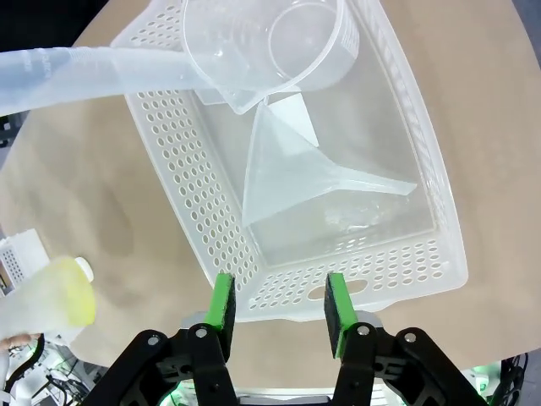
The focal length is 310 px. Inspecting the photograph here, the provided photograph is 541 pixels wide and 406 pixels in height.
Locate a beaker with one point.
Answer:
(270,51)

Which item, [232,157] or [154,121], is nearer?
[154,121]

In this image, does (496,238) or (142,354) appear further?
(496,238)

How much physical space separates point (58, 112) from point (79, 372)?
173.4cm

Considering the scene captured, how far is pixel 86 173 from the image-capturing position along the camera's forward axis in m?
0.411

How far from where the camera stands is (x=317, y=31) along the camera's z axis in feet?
0.780

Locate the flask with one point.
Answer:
(47,299)

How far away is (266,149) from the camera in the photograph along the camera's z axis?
295mm

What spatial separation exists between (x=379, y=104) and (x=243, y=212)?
0.178m

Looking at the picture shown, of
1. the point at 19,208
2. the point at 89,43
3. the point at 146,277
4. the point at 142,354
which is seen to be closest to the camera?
the point at 142,354

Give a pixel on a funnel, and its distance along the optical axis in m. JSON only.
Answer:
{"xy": [296, 169], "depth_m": 0.291}

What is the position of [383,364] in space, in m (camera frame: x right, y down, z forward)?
(0.039, 0.054, 0.093)

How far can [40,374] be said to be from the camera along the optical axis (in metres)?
1.237

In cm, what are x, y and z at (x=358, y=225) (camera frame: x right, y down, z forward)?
(8.4, 1.5, 28.7)

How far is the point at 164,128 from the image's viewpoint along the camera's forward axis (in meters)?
0.263

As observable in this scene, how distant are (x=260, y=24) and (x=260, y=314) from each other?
270 mm

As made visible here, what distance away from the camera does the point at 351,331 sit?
3.96 inches

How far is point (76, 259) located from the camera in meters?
0.505

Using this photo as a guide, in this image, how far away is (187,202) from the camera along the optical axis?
26.8 cm

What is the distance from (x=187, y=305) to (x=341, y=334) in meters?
0.364
